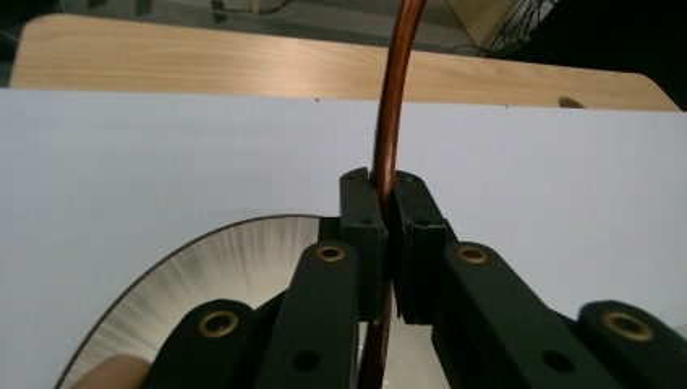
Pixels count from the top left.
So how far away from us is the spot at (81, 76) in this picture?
244 millimetres

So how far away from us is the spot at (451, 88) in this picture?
375 millimetres

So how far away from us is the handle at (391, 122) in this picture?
98 millimetres

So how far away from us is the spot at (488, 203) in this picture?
272 millimetres

